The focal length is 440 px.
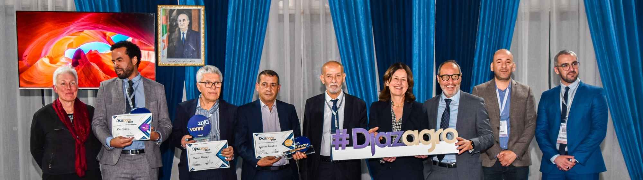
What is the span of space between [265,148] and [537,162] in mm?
3240

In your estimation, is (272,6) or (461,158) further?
(272,6)

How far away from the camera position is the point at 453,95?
311 cm

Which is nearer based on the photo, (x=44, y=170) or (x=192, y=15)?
(x=44, y=170)

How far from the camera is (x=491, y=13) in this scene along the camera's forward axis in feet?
15.0

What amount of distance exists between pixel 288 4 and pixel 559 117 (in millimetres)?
2813

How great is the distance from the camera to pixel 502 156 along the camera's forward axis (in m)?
3.36

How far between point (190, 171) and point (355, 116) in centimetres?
127

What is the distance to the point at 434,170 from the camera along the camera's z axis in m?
3.09

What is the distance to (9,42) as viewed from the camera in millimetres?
4664

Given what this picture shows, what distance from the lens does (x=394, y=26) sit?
4.64 meters

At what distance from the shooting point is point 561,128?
3350 mm

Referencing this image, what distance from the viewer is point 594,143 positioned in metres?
3.24

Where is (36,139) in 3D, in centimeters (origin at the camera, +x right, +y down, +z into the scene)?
(-210, 36, 326)

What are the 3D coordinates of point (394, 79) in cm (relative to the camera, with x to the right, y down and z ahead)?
(52, -8, 315)

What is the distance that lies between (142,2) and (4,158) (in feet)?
7.37

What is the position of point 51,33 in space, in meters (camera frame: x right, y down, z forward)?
(-2.58, -0.54, 4.23)

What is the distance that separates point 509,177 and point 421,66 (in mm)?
1561

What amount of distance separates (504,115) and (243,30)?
2.68m

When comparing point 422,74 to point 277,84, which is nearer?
point 277,84

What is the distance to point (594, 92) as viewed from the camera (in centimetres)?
330
